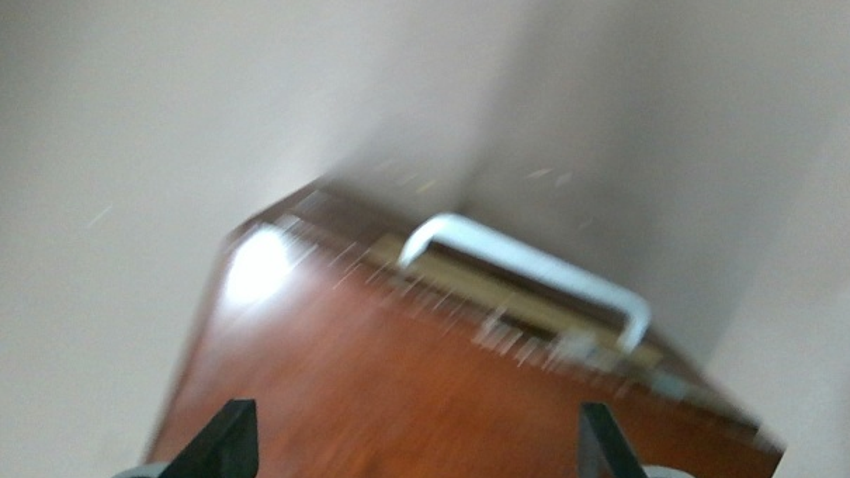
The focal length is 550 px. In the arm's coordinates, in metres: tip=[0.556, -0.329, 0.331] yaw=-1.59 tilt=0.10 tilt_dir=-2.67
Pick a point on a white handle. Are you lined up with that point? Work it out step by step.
White handle: at (454, 231)
Where the gripper would land: (423, 258)
Gap right in the picture ≈ 0.020 m
Gap up in the picture ≈ 0.016 m
Picture right, in the arm's axes = (cos(yaw), sin(yaw)) = (cos(-1.59), sin(-1.59)) = (-0.019, -1.000)
Picture up, in the arm's axes = (-sin(yaw), cos(yaw)) = (1.000, -0.019)
Move = gap right × picture right + gap up × picture up = 0.020 × (-0.019, -1.000) + 0.016 × (1.000, -0.019) = (0.016, -0.020) m
Target = tip + move = (0.556, -0.329) + (0.016, -0.020) = (0.572, -0.349) m
Distance to move = √(0.016² + (-0.020)²) = 0.026 m
Lined up (within 0.02 m)? 0.026 ≥ 0.02, so no
